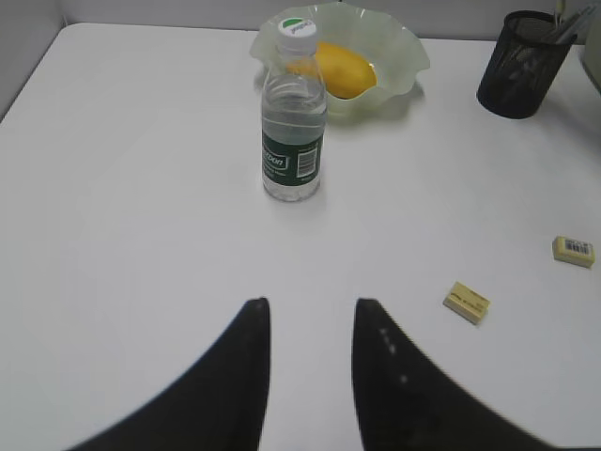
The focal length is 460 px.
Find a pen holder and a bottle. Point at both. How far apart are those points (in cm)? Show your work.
Pen holder: at (524, 63), depth ≈ 53.8 cm
Bottle: at (293, 103), depth ≈ 38.6 cm
Offset in the image plane ≈ 27.6 cm
Depth offset = 53.8 - 38.6 = 15.2 cm
Distance = √(offset in the image plane² + depth offset²) = √(27.6² + 15.2²) = 31.5 cm
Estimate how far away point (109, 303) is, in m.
0.382
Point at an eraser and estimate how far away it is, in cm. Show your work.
Pixel: (464, 301)
Edge pixels: (460, 314), (473, 292)
Size in pixels = √((473 - 460)² + (314 - 292)²) = 26 px
Real size ≈ 2.2 cm
Depth = focal length · real size / size in pixels = 460 · 2.2 / 26 = 38.9 cm
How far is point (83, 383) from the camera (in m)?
0.339
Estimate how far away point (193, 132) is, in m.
0.534
